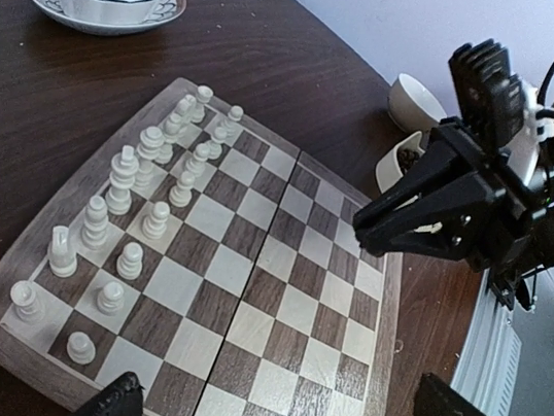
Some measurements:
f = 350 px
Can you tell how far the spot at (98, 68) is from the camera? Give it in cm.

30.4 cm.

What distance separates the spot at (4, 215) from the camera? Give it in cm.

19.1 cm.

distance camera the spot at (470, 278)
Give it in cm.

43.5 cm.

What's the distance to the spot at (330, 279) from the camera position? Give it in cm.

27.4 cm.

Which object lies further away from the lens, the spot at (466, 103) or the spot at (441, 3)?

The spot at (441, 3).

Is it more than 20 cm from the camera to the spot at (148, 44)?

Yes.

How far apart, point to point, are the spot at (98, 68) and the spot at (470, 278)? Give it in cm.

53.4 cm.

